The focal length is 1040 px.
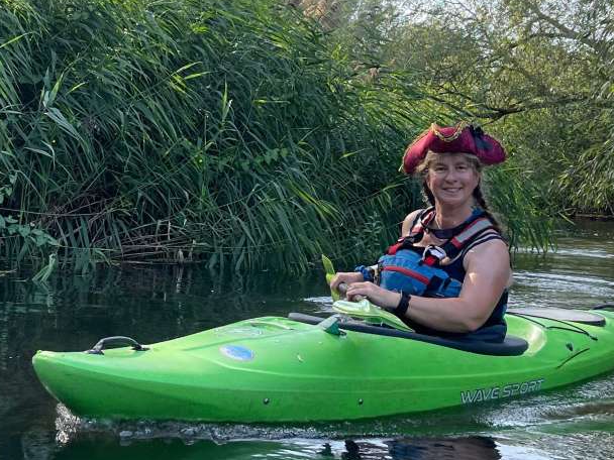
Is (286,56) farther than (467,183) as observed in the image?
Yes

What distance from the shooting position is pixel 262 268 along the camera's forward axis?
723 centimetres

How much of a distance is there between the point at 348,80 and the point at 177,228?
2.01m

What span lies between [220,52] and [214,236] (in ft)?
4.53

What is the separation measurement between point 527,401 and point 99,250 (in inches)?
129

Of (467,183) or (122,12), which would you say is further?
(122,12)

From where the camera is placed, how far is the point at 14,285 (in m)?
6.03

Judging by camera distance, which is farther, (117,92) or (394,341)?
(117,92)

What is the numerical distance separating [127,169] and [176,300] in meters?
1.26

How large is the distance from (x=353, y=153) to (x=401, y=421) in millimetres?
4325

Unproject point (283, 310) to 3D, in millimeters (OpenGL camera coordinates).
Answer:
(-136, -453, -5871)

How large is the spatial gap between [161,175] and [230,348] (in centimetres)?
351

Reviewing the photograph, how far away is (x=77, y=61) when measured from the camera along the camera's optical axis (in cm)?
636

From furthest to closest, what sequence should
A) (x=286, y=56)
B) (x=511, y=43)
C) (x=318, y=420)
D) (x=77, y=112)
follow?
(x=511, y=43), (x=286, y=56), (x=77, y=112), (x=318, y=420)

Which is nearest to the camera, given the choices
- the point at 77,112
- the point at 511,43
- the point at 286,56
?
the point at 77,112

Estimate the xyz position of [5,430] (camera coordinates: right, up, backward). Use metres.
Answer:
(-0.92, -0.61, -3.13)

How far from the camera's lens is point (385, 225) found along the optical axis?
26.1ft

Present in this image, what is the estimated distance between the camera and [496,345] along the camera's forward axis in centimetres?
394

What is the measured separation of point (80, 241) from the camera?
21.7 ft

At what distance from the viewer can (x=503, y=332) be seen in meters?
4.00

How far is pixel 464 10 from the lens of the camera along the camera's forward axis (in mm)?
15850

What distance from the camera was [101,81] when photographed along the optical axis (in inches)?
252

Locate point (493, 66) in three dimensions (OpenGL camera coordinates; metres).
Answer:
(2.78, 2.46, -15.71)
